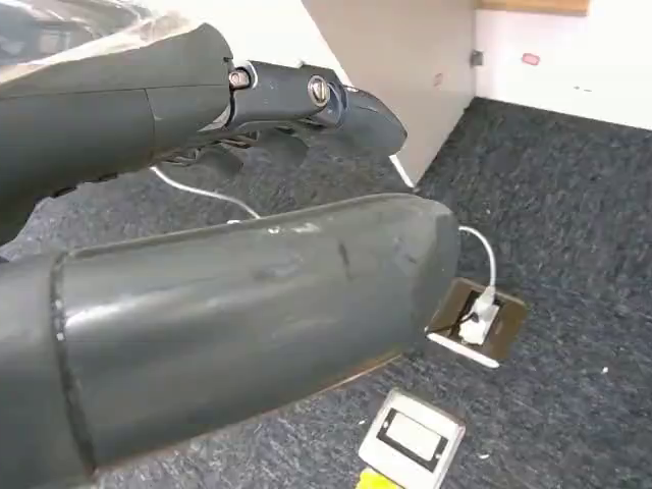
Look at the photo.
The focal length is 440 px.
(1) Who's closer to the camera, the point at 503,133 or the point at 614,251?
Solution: The point at 614,251.
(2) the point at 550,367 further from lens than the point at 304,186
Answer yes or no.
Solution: No.
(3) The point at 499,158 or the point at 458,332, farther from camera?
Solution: The point at 499,158.
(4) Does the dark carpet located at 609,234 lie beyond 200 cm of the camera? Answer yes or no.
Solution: No.
